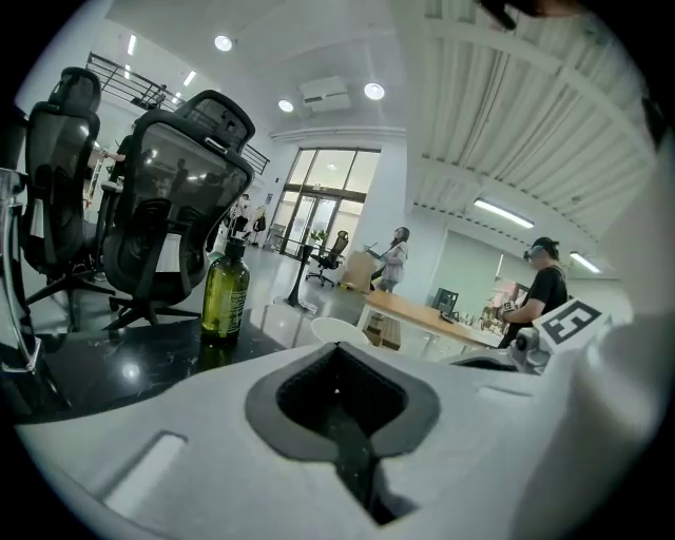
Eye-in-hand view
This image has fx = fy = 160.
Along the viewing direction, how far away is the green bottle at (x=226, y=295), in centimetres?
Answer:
Its depth is about 18.1 centimetres.
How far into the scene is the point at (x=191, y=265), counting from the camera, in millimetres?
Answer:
It's about 572 millimetres away.
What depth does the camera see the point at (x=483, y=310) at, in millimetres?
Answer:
About 3361 millimetres from the camera.
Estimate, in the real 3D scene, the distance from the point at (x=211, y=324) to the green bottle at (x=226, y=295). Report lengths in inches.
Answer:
Roughly 2.0 inches.
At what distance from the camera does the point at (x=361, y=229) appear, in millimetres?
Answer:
The camera is 4291 millimetres from the point at (x=361, y=229).
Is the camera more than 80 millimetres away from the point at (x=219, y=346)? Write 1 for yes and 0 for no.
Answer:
1
